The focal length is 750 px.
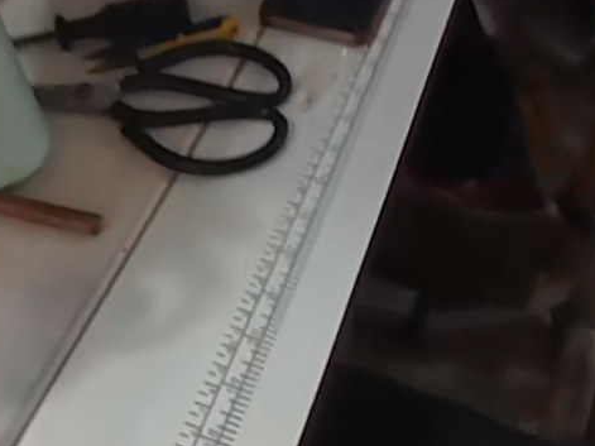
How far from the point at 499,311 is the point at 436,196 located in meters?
0.299

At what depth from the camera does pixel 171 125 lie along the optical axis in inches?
17.14

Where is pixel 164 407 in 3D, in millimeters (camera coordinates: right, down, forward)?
(-59, 82, 345)

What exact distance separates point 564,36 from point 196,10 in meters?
1.137

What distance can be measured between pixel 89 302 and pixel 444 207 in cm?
68.2

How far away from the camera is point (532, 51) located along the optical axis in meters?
1.471

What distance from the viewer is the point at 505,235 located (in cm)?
101.3

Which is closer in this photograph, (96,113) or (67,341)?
(67,341)

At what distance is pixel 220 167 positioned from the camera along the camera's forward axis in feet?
1.369

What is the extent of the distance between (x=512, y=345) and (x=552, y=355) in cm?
6.7

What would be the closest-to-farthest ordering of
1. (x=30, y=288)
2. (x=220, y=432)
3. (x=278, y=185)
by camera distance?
(x=220, y=432) → (x=30, y=288) → (x=278, y=185)

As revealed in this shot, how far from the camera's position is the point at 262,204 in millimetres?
409

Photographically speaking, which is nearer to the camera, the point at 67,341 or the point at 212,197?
the point at 67,341

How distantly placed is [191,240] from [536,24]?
3.962 feet

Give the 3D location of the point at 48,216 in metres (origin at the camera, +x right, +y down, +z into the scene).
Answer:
(-0.129, -0.004, 0.391)

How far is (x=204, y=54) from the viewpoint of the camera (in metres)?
0.467

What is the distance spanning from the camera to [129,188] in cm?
41.1

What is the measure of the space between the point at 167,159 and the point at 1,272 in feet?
0.340

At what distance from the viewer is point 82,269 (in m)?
0.383

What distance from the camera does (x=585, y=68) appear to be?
1.456m

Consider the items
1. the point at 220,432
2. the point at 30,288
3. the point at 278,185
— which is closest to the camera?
the point at 220,432

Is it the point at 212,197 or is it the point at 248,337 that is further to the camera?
the point at 212,197

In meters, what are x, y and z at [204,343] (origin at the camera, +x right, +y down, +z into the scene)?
(-0.044, 0.056, 0.364)
